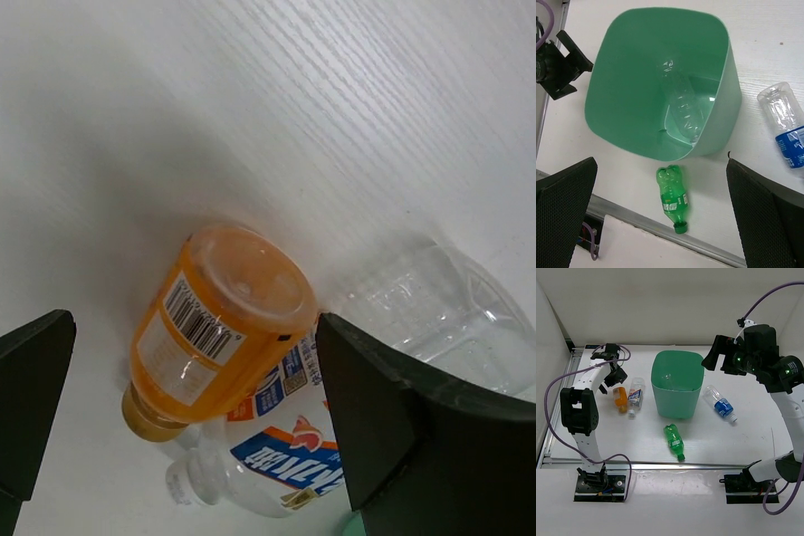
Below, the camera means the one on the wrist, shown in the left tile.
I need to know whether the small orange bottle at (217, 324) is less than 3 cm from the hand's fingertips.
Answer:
Yes
